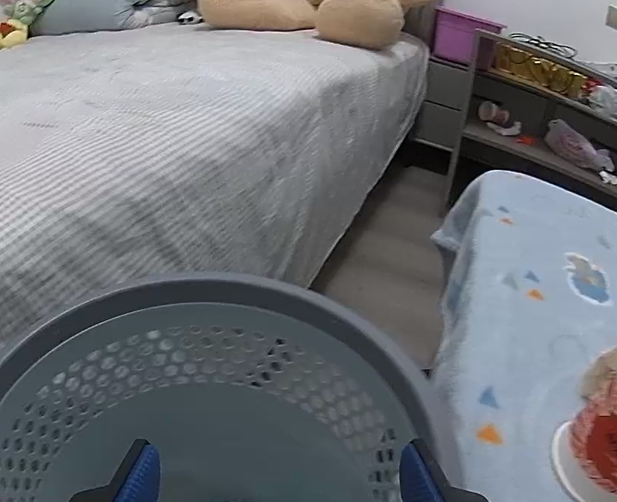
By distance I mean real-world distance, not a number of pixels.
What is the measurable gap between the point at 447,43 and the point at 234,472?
60.32 inches

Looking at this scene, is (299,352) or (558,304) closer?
(299,352)

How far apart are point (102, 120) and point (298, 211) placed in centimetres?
32.7

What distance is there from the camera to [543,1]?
1495 mm

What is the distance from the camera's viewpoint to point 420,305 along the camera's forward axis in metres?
1.020

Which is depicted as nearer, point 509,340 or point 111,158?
point 509,340

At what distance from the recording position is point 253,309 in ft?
0.961

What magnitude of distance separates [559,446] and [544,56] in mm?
1360

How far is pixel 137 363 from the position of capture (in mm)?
300

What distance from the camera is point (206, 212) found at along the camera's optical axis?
44.5 cm

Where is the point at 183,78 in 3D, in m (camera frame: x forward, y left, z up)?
(0.574, 0.160, 0.236)

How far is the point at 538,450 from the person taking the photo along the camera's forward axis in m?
0.233

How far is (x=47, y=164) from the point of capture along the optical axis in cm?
32.7

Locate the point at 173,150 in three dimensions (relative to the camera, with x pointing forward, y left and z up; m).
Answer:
(0.408, 0.121, 0.097)

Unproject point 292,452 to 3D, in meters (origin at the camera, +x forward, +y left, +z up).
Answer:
(0.331, 0.011, -0.155)

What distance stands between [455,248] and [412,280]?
0.435 metres

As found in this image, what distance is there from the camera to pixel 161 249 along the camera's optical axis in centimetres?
38.7

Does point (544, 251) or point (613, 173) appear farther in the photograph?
point (613, 173)

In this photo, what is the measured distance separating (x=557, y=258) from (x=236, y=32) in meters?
1.004

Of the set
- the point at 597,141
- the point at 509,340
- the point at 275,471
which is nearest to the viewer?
the point at 509,340

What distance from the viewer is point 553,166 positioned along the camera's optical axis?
1206mm

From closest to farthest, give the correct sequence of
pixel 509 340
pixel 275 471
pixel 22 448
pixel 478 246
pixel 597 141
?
pixel 22 448
pixel 509 340
pixel 275 471
pixel 478 246
pixel 597 141

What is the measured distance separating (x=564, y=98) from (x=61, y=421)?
1.688 metres
